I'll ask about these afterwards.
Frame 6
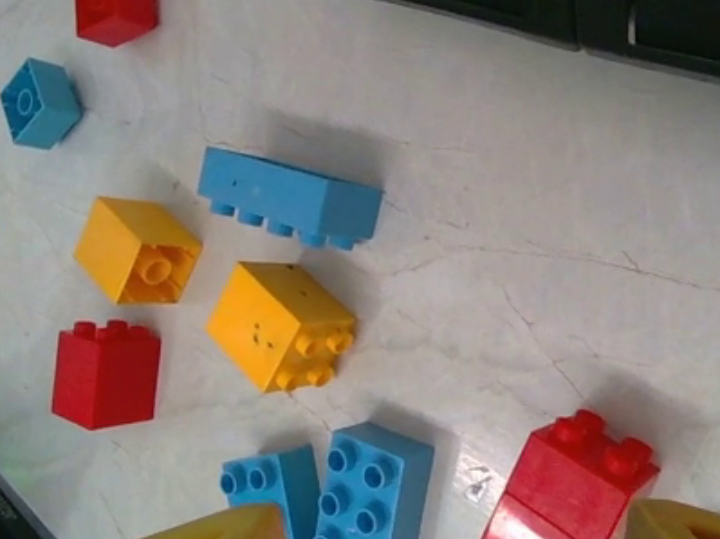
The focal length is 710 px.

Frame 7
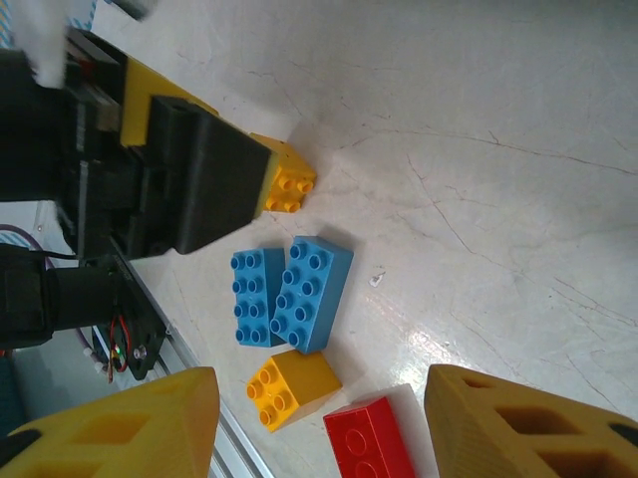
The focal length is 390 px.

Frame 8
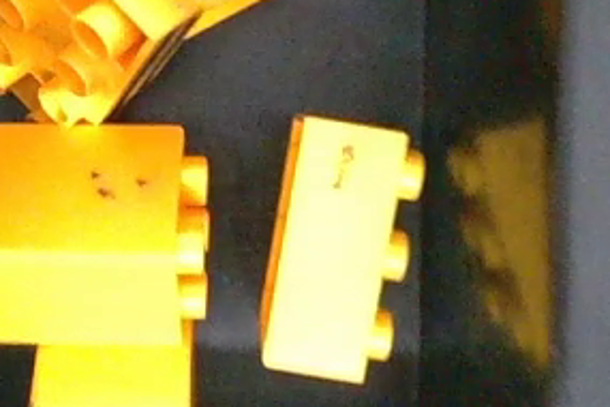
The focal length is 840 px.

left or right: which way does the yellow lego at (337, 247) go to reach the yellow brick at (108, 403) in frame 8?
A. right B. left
B. left
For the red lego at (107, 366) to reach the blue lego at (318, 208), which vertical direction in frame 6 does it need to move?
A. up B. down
A. up
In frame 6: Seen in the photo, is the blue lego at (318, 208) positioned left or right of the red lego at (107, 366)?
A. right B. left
A. right
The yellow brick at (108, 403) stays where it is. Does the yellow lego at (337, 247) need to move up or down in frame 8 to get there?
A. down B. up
A. down
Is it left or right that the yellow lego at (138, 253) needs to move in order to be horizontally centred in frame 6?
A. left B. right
B. right
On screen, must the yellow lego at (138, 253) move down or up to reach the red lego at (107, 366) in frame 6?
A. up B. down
B. down
